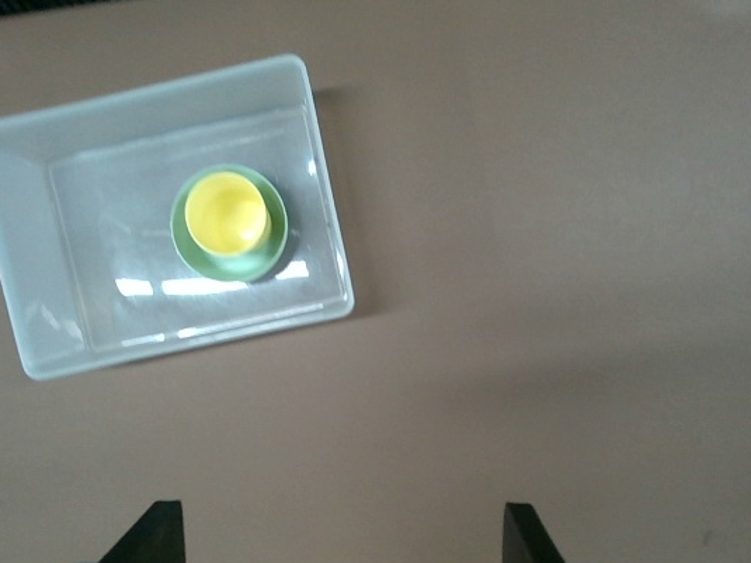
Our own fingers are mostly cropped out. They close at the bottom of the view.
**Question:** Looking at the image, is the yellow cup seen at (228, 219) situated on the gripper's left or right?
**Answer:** Confirmed: left.

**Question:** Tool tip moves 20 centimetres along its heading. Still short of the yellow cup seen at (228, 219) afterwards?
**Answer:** yes

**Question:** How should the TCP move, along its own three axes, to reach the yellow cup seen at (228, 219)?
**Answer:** Move 13.8 centimetres left, 13.8 centimetres up and 38.4 centimetres forward.

